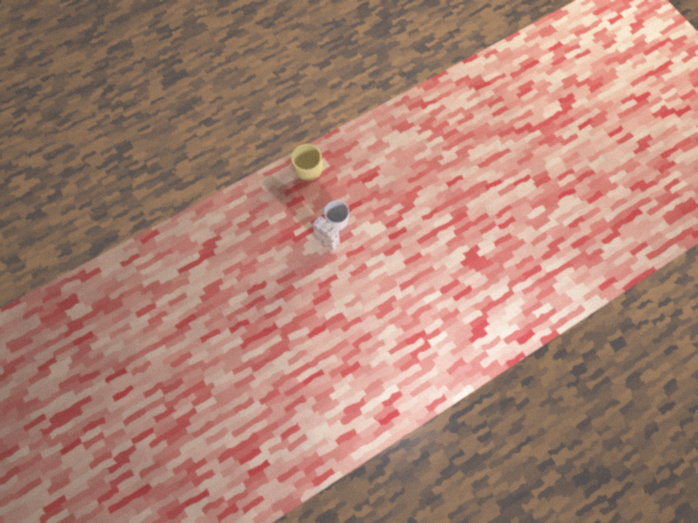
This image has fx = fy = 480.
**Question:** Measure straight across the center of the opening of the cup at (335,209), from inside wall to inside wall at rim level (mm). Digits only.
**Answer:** 45

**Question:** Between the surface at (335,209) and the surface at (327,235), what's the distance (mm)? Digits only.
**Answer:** 96

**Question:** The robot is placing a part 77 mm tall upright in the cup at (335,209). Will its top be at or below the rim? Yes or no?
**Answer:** No

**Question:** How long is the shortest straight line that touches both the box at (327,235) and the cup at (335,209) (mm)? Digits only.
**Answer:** 9

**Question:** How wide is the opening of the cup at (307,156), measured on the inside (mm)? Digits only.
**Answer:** 55

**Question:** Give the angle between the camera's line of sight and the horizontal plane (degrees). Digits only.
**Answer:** 74

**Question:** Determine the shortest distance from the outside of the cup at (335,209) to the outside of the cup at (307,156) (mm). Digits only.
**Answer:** 84

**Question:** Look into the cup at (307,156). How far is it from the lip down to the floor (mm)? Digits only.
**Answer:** 39

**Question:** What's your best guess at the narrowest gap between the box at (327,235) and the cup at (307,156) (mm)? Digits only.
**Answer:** 114

